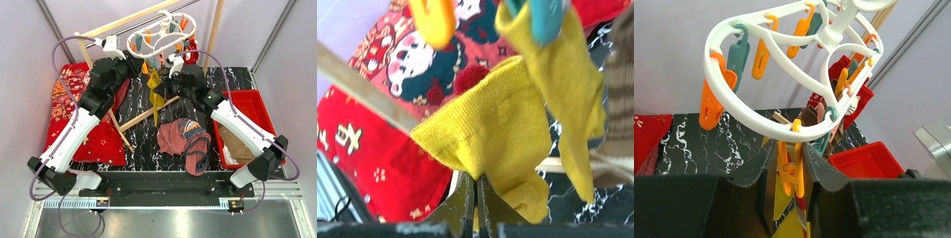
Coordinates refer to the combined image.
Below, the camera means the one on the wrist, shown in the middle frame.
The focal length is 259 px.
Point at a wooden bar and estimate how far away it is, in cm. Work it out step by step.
Location: (333, 66)
Endpoints: (328, 80), (343, 60)
Apparent size = √((343 − 328)² + (80 − 60)²) = 25 px
Physical size ≈ 2.5 cm
Distance from the camera = focal length × physical size ÷ apparent size = 259 × 2.5 ÷ 25 = 25.9 cm
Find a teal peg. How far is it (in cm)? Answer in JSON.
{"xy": [546, 7], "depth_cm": 10.2}
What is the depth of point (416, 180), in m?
0.456
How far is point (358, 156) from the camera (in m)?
0.468
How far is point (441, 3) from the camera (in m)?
0.097
